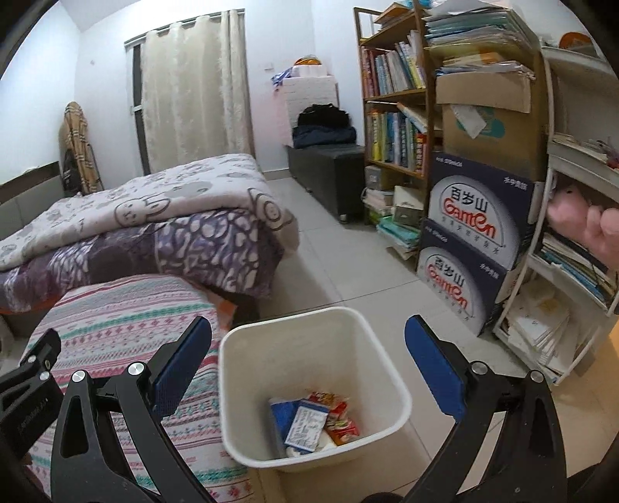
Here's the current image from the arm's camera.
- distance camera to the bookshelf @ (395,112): 33.3 in
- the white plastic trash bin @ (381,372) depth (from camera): 11.4 in
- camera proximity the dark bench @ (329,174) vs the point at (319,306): The point at (319,306)
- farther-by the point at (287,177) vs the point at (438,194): 72.9 in
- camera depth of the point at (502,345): 19.9 in
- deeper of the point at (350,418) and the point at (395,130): The point at (395,130)
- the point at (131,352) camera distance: 11.6 in
